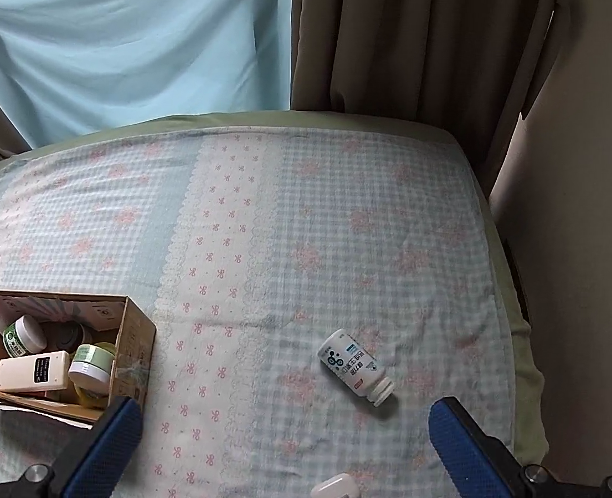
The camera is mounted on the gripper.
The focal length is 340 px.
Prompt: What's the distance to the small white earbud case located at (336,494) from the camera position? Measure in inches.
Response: Approx. 12.7in.

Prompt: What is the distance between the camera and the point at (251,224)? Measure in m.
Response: Approx. 0.573m.

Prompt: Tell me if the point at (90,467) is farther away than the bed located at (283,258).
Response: No.

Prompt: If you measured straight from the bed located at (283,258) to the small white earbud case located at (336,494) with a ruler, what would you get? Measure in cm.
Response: Approx. 35.1cm.

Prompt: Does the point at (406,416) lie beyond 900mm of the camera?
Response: No.

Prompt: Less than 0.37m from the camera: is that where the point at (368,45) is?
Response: No.

